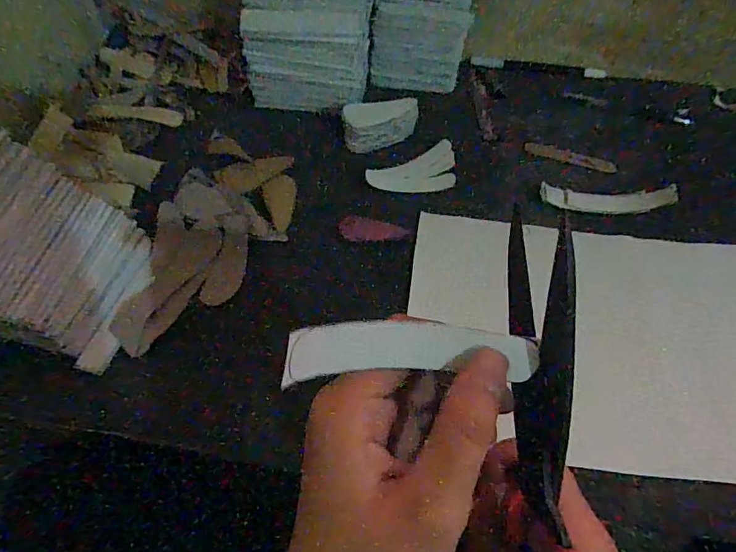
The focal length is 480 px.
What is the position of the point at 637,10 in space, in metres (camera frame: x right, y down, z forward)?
(0.276, -0.272, 0.490)

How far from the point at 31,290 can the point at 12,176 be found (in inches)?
3.09

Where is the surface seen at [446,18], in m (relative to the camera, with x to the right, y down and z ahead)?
(0.076, -0.250, 0.464)

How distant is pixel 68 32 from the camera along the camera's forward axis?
42.7cm

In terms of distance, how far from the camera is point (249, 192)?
0.428 meters

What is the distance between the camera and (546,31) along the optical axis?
0.506 metres

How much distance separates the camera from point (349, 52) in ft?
1.554

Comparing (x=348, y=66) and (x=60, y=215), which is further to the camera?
(x=348, y=66)

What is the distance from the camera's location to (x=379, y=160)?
45.1 centimetres

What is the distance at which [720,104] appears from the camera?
488mm

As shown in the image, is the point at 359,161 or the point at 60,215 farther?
the point at 359,161

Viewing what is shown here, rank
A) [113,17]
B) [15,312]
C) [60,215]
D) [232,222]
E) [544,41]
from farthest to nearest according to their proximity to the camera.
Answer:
[544,41] → [113,17] → [232,222] → [60,215] → [15,312]

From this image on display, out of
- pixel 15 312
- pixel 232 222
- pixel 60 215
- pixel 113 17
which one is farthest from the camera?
pixel 113 17

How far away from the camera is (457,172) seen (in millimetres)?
446

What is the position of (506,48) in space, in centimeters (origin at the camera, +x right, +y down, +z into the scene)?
(14.9, -24.4, 51.4)

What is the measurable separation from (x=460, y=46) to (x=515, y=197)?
0.546ft

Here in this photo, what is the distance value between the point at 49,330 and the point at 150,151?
0.196 meters

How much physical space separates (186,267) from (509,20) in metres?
0.408

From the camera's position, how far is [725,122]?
47.5 cm

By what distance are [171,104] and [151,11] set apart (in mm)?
91

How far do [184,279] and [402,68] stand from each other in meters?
0.300

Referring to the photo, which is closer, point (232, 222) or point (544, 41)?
point (232, 222)

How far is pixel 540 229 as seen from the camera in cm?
41.6
